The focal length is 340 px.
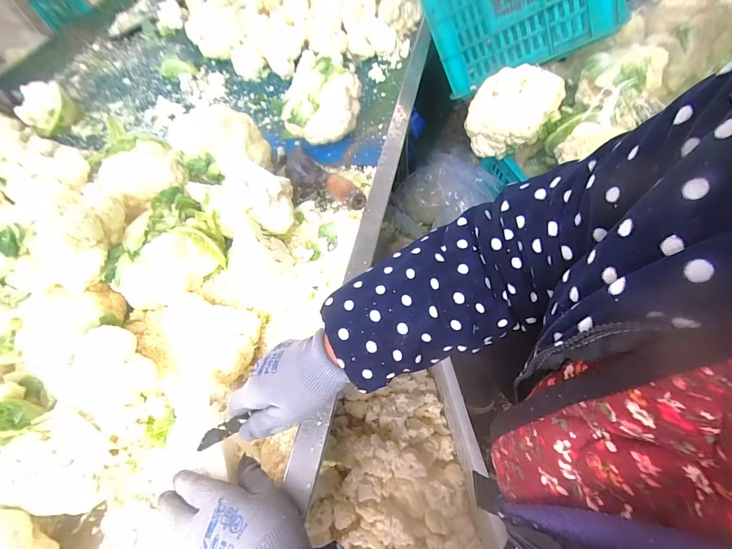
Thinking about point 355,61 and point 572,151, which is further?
point 355,61

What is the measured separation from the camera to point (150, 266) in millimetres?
429

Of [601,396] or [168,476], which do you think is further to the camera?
[168,476]

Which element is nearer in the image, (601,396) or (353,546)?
(601,396)

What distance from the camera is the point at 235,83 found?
34.23 inches

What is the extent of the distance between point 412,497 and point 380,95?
2.535 feet

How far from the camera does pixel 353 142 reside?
0.67m

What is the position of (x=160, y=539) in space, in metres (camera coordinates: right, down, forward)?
(-0.222, 0.287, 0.364)

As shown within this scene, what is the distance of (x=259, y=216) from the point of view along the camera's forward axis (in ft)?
1.60

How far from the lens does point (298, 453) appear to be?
0.33 metres

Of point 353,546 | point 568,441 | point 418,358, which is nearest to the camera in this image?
point 568,441

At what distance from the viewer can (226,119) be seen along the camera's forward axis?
54.9 centimetres

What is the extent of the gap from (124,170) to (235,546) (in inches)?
20.33

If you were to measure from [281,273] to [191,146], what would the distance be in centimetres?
25.9

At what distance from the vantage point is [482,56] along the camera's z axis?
74.3cm

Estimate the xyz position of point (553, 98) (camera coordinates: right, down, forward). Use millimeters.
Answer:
(349, -328, 625)

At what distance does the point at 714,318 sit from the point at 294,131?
0.66 metres

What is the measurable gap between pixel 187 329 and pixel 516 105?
67.3 cm

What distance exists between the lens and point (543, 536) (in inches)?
7.10

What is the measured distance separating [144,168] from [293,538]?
52.7 cm

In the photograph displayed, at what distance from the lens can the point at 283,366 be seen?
0.30m

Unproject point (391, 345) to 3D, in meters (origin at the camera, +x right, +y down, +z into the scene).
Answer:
(0.021, 0.058, 0.276)

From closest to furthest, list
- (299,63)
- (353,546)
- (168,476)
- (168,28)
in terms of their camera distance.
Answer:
(168,476), (353,546), (299,63), (168,28)
